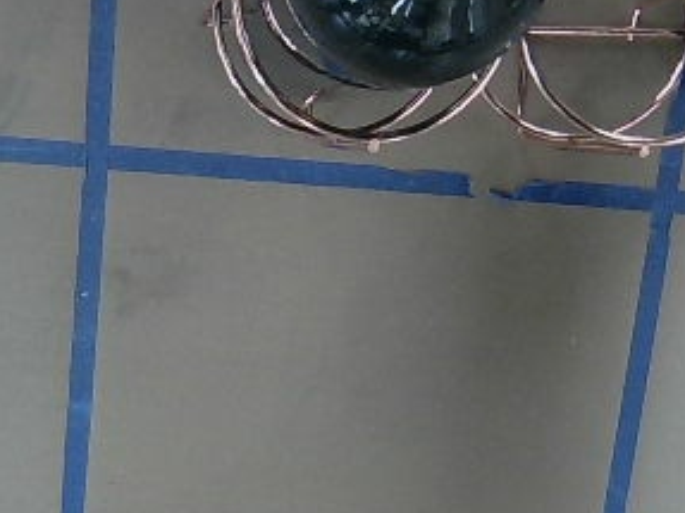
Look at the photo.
distant one of the surface at column 363, row 82, the surface at column 476, row 342: The surface at column 476, row 342.
depth to the surface at column 457, row 509: 19.1 in.
camera distance the surface at column 235, row 428 minus the surface at column 488, row 20: 6.8 in.
the surface at column 82, row 208 range from camera: 17.2 in.
distance between the surface at column 457, row 509 and the surface at column 476, row 342: 2.9 in.
camera-to-surface at column 247, row 359 distance: 18.0 in.
d(the surface at column 247, row 359, the surface at column 363, row 82): 7.0 in.
